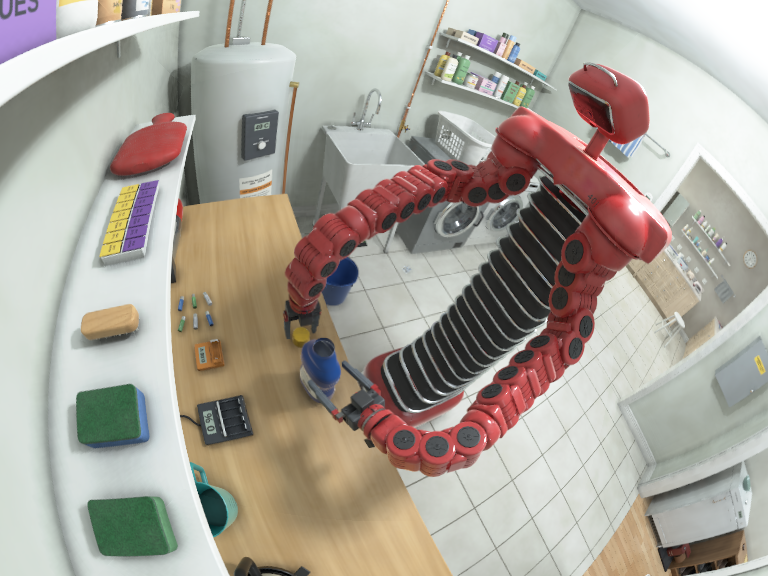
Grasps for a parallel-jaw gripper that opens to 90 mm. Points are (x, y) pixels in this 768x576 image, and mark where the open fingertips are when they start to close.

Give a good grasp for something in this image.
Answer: [[131, 346], [137, 306]]

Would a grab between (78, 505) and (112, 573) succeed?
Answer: No

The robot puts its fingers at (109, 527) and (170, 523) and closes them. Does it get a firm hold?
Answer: No

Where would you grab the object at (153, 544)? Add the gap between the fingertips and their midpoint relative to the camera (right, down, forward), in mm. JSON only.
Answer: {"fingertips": [[125, 489], [146, 562]], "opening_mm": 86, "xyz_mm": [-267, 256, 161]}

